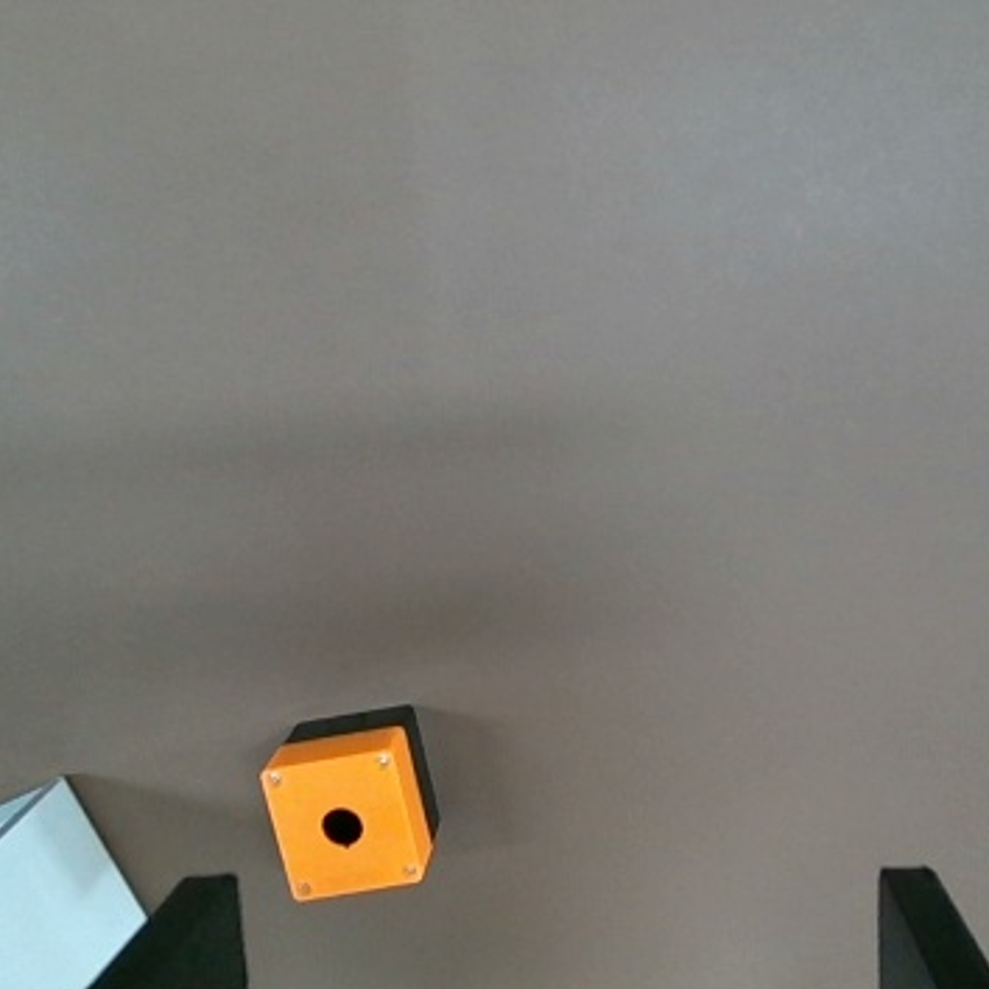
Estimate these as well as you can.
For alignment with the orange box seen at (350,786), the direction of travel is left.
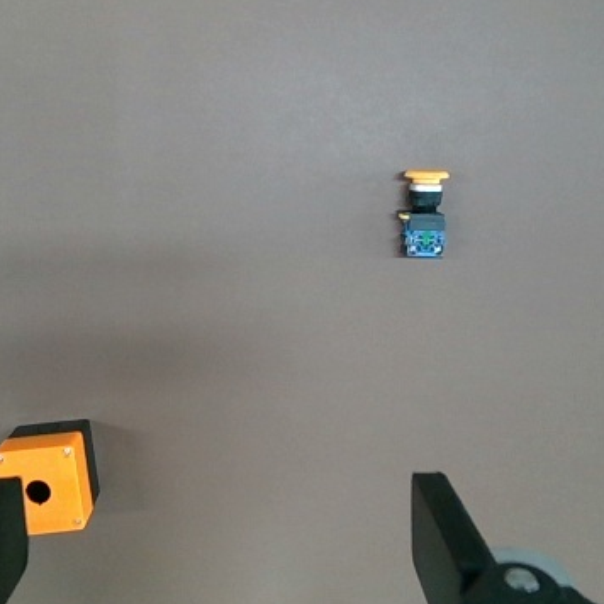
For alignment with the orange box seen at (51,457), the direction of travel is left.
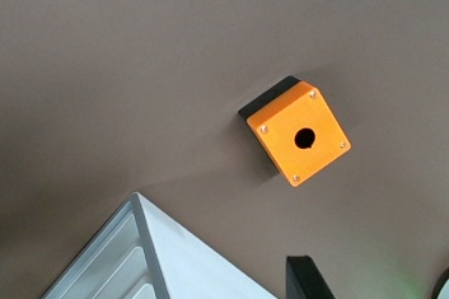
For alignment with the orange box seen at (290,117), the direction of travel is right.
